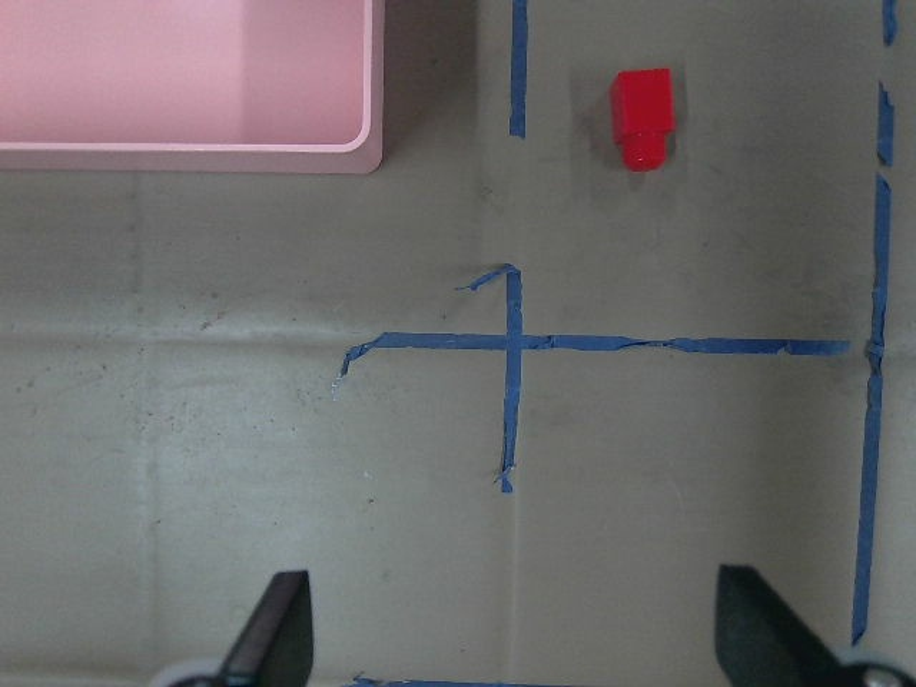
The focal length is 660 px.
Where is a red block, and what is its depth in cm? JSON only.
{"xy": [640, 93], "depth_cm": 40.1}
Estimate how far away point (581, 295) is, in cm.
44.0
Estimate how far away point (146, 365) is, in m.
0.45
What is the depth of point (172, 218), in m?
0.44
